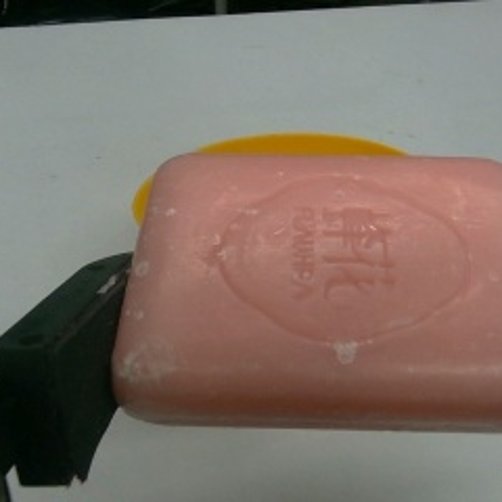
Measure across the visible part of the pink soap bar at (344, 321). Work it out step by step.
Actual size ≈ 4.9 cm
Edge pixels: (343, 428), (346, 158)
Size in pixels = √((346 − 343)² + (428 − 158)²) = 270 px
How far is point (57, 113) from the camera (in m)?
0.289
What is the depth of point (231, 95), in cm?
31.3
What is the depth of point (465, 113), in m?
0.318
